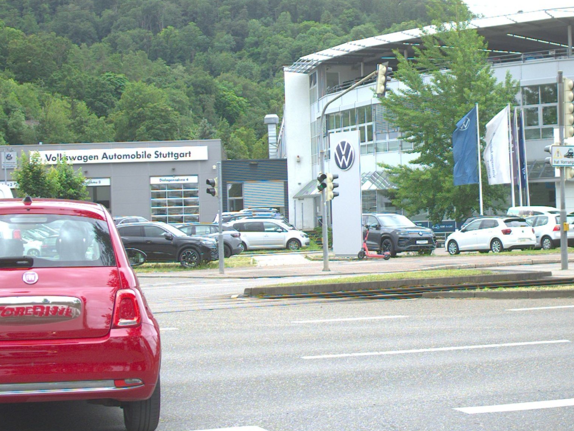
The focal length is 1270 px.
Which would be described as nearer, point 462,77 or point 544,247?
point 544,247

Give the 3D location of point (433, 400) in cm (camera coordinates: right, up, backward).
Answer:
(113, -141, -982)

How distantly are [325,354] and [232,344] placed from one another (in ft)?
4.01

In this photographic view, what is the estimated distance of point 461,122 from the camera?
243 ft

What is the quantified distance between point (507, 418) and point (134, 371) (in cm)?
291

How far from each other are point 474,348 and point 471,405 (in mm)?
3422

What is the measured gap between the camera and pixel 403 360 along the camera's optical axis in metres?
12.1

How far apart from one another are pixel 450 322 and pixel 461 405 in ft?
20.5

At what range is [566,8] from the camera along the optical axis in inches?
2885

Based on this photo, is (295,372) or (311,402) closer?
(311,402)

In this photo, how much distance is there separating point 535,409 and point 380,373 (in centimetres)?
207

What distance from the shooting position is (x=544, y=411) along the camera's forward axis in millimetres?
9162

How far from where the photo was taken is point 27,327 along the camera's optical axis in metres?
7.31

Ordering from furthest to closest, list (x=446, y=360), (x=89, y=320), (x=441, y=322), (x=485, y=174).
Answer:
(x=485, y=174)
(x=441, y=322)
(x=446, y=360)
(x=89, y=320)

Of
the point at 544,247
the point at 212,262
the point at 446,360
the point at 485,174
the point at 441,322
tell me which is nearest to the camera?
the point at 446,360

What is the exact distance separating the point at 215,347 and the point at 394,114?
193 feet

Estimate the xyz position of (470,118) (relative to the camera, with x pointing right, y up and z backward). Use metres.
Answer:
(9.57, 5.01, -66.20)

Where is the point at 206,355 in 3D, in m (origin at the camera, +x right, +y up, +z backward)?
(-0.79, -1.36, -12.46)

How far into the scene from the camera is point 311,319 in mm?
16310

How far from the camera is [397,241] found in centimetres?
4660

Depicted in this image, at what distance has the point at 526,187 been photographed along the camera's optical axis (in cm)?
6963

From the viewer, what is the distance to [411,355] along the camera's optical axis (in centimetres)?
1236

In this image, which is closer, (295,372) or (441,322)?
(295,372)
